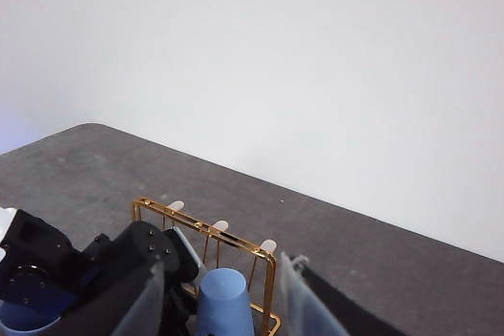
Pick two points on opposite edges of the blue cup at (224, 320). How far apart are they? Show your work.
Real size ≈ 6.3 cm
Opposite edges: (197, 325), (251, 316)
Apparent size = √((251 − 197)² + (325 − 316)²) = 55 px
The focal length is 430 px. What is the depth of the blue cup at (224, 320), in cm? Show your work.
Depth = focal length × real size / apparent size = 430 × 6.3 / 55 = 49.3 cm
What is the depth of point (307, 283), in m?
0.111
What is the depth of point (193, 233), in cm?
82.1
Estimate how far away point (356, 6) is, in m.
0.748
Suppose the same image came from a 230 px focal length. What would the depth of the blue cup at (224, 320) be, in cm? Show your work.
Depth = focal length × real size / apparent size = 230 × 6.3 / 55 = 26.3 cm
